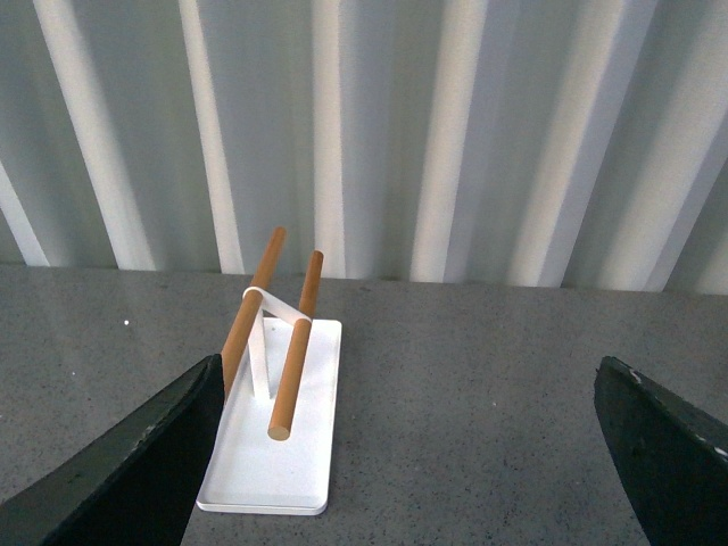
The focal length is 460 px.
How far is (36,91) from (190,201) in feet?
0.730

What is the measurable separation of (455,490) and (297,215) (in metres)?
0.435

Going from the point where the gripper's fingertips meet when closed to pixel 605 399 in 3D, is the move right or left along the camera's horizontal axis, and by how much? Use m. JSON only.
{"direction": "right", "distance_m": 0.042}

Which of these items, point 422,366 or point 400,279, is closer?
point 422,366

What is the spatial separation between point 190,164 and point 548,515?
0.584 meters

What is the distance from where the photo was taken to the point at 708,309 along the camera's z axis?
664mm

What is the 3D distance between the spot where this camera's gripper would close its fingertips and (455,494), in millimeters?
336

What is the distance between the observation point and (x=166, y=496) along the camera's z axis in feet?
0.250

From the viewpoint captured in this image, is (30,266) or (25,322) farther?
(30,266)

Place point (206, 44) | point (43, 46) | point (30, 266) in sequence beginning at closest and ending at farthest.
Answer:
point (206, 44)
point (43, 46)
point (30, 266)

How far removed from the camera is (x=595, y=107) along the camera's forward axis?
1.763 feet

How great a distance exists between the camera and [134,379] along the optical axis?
48.7 cm

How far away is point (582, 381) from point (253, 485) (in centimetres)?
37.2

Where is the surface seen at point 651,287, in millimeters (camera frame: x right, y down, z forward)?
(441, 11, 690)

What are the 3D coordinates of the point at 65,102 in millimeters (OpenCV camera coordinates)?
(-369, -219, 556)

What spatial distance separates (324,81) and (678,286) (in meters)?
0.620

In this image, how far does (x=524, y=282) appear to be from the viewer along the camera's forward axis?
2.281ft

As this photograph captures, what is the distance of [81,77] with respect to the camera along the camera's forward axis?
1.704 ft

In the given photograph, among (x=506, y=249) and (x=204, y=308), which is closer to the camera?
(x=204, y=308)

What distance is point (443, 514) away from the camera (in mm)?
370

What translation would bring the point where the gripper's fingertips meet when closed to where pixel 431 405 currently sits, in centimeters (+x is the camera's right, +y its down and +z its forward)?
(6.2, 11.0, 37.2)

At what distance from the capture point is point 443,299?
0.648 metres

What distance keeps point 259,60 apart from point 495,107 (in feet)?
0.951

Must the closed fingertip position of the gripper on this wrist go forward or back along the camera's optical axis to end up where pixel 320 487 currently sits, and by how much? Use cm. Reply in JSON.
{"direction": "forward", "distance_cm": 28.4}

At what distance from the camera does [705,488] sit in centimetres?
7.1

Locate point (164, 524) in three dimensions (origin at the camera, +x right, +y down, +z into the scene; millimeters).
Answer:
(-34, 42, 76)

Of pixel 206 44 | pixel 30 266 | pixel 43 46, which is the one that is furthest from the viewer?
pixel 30 266
